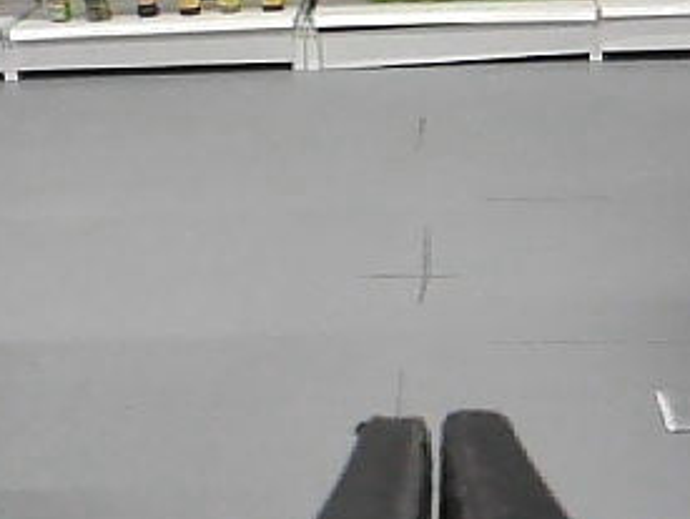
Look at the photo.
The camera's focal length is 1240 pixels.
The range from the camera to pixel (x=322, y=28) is 389.8 cm.
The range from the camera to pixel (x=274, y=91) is 374.4 cm.
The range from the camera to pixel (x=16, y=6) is 425.5 cm.
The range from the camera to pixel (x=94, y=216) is 289.2 cm.
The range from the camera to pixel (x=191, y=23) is 395.8 cm.
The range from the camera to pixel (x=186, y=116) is 355.9 cm.
